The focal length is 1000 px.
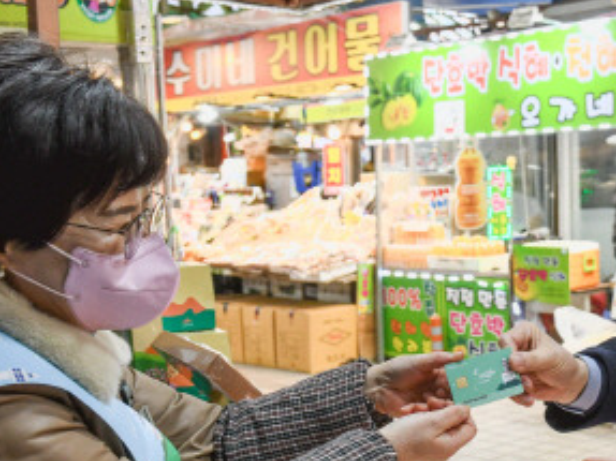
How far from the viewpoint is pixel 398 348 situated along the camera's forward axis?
27.4ft

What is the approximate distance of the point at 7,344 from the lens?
1275 mm

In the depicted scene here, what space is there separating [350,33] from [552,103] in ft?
8.78

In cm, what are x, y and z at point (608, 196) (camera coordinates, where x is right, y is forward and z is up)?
(273, 886, 32)

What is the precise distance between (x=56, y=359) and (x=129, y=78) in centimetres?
263

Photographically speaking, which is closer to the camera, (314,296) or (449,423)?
(449,423)

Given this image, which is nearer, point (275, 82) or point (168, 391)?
point (168, 391)

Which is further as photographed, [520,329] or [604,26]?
[604,26]

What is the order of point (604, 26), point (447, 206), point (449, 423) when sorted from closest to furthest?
point (449, 423) → point (604, 26) → point (447, 206)

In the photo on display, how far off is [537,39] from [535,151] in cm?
125

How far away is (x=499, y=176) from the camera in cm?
760

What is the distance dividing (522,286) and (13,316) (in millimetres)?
6068

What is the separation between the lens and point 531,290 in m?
7.02

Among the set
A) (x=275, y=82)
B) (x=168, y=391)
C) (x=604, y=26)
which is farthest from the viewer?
(x=275, y=82)

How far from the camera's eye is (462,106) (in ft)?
25.0

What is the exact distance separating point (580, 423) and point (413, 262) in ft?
20.7

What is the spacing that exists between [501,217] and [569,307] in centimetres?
107

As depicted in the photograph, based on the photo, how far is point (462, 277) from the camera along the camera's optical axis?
760cm

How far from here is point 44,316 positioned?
4.51 feet

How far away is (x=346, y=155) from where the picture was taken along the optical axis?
11768 millimetres

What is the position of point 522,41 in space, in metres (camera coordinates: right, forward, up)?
(1.54, 7.15, 1.36)

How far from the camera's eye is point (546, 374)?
5.69 feet

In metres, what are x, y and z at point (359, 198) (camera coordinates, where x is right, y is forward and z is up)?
(0.52, 9.89, 0.31)
